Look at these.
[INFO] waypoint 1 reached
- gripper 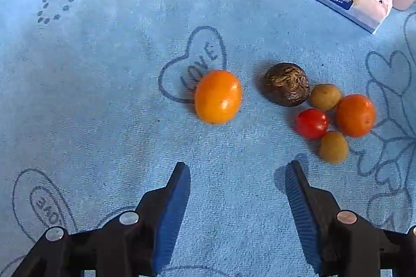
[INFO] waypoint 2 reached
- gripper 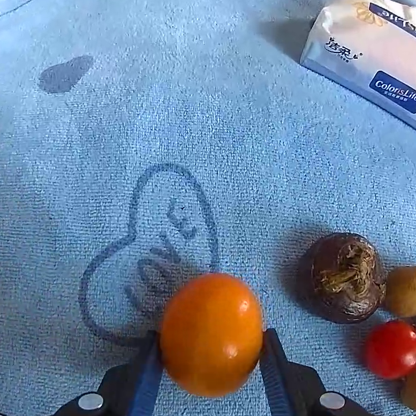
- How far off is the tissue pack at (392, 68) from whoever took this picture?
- The z-distance from the camera to the tissue pack at (392, 68) is 6.1 inches.
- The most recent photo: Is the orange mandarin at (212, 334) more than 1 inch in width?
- Yes.
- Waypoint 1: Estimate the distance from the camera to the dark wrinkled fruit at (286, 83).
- The dark wrinkled fruit at (286, 83) has a depth from the camera of 8.5 inches.
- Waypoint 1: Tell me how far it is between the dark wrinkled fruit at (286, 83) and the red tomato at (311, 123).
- Measured in 3D, the distance from the dark wrinkled fruit at (286, 83) to the red tomato at (311, 123) is 1.6 inches.
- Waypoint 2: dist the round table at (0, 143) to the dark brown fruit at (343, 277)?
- In the real scene, the round table at (0, 143) and the dark brown fruit at (343, 277) are separated by 6.9 inches, point to point.
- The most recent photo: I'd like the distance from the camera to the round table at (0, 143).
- The depth of the round table at (0, 143) is 5.5 inches.
